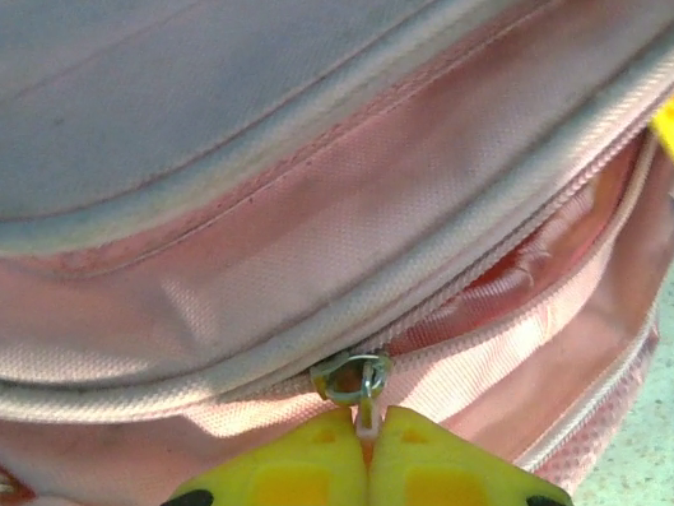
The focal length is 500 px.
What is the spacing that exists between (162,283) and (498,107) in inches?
2.66

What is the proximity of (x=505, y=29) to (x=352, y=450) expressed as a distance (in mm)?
82

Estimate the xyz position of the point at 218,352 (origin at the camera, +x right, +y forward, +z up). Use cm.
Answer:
(-2.0, 8.3, -1.7)

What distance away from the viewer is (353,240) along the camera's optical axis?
0.09 m

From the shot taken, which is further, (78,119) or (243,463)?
(78,119)

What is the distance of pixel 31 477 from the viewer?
9.9cm

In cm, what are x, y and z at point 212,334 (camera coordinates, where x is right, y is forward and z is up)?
(-2.1, 8.4, -1.4)

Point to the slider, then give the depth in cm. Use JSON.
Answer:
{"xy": [354, 375], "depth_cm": 9.0}

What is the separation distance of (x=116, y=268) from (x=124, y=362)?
17 millimetres

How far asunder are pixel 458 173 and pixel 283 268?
3.5 centimetres

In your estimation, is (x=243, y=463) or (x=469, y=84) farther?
(x=469, y=84)

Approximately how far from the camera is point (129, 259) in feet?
0.29

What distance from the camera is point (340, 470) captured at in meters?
0.07

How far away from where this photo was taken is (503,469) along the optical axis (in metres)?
0.07

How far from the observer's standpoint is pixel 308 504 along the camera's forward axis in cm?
6.2

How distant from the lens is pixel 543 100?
0.09 meters

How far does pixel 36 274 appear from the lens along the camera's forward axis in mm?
87

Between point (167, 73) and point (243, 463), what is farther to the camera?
point (167, 73)
